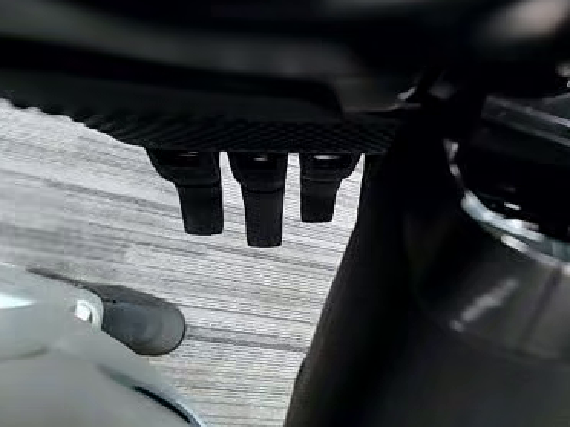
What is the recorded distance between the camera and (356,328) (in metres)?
0.073

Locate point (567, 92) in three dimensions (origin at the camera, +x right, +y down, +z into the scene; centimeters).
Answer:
(3.8, -1.6, 5.9)

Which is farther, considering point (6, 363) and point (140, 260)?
point (140, 260)

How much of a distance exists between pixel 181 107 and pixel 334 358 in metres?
0.047

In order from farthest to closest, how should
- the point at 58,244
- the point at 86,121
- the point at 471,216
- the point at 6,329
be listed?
1. the point at 58,244
2. the point at 6,329
3. the point at 86,121
4. the point at 471,216

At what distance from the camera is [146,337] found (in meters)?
0.523

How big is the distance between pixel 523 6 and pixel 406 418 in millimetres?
57

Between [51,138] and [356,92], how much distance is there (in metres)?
0.552

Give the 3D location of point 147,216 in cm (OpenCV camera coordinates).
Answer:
(-15.8, 0.3, 55.8)

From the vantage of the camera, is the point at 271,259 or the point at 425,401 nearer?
the point at 425,401

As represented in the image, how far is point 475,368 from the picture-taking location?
0.196ft

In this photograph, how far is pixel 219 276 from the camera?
57.4 cm

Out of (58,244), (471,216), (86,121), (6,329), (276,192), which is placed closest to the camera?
(471,216)

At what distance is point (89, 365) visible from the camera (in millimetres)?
194

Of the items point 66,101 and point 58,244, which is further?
point 58,244

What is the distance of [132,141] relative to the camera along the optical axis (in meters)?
0.088

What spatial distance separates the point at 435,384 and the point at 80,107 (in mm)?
65

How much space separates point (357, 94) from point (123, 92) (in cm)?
3.2

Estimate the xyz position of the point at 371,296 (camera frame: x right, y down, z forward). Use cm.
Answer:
(1.3, 1.3, 7.1)

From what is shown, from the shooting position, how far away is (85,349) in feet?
0.776

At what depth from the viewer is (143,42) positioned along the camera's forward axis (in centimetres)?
5.8

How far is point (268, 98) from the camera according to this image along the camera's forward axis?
6.5 centimetres

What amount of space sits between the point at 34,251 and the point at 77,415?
0.435 m
